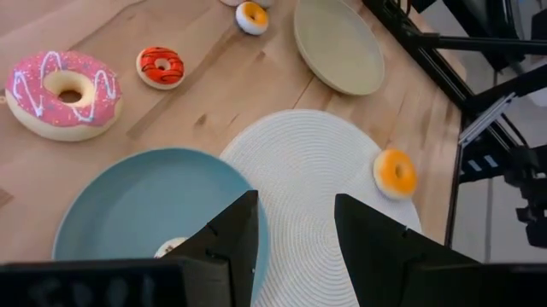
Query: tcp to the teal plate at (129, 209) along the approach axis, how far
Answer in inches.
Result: 5.2 inches
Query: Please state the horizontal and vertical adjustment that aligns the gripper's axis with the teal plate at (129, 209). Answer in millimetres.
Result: Left: 149 millimetres, down: 82 millimetres
